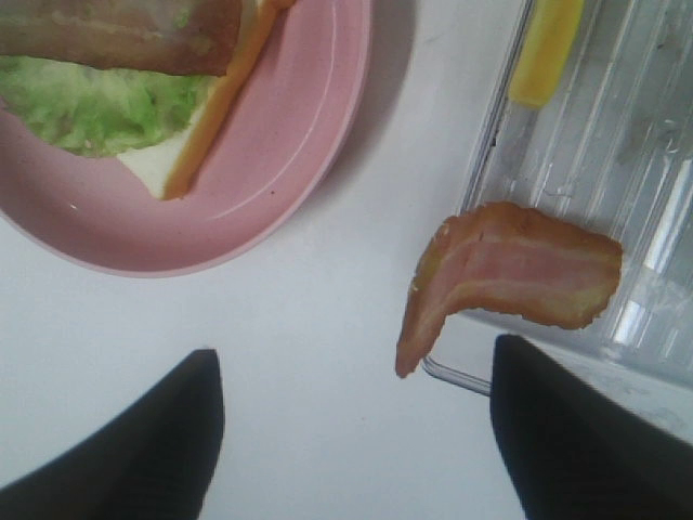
Input: Please tell me the depth of the strip at [509, 259] as seen from the camera. No need to be exact.
Output: 206 mm
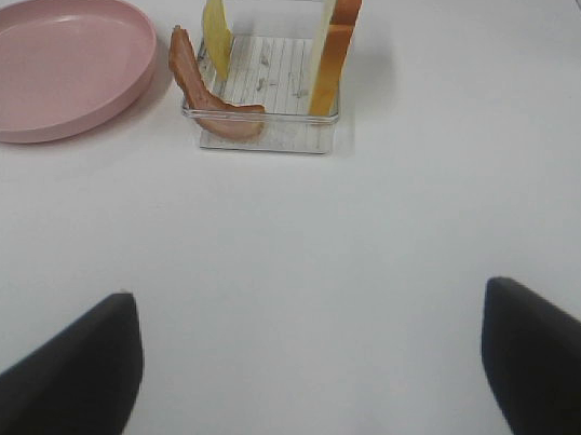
Input: Please tell me the depth of the yellow cheese slice at [215, 31] as seen from the camera. No need to be exact.
Output: 524 mm
